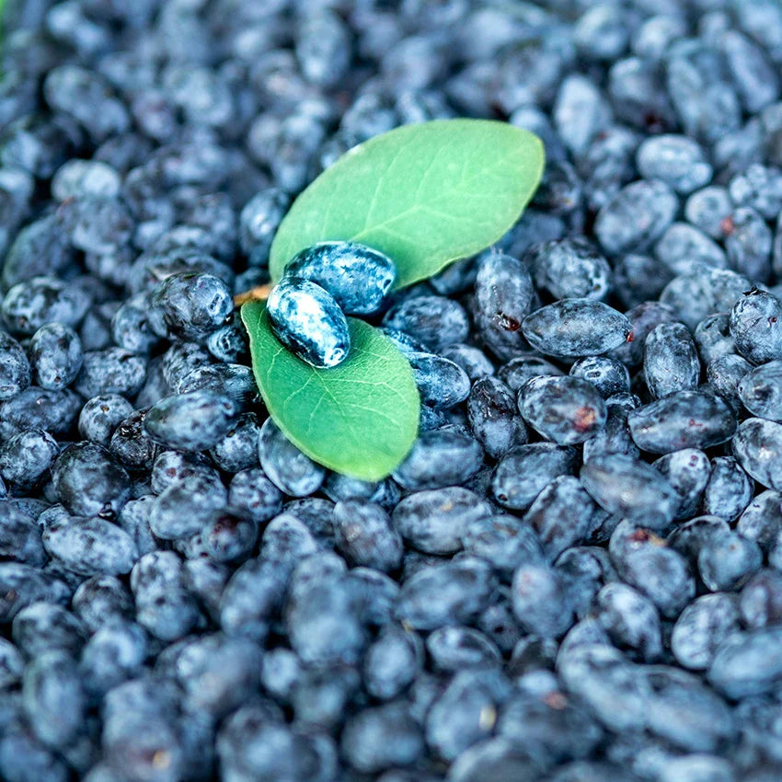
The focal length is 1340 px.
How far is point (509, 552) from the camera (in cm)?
19.3
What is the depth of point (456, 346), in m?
0.226
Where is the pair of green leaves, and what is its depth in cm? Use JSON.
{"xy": [421, 238], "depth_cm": 22.6}
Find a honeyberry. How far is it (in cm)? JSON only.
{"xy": [347, 274], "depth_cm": 21.5}
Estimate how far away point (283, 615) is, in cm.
18.9
